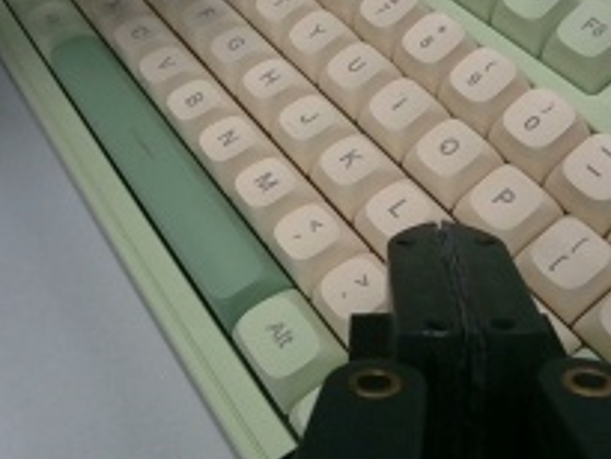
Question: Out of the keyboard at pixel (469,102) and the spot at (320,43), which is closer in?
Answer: the keyboard at pixel (469,102)

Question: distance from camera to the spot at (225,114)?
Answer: 17.6 centimeters

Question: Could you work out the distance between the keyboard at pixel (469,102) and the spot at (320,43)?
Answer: 4.8 centimeters

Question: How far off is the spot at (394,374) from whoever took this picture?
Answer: 6.9 centimeters

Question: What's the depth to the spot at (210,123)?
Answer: 17.6 centimeters

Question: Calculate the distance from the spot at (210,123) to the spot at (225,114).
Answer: 0.5 centimeters

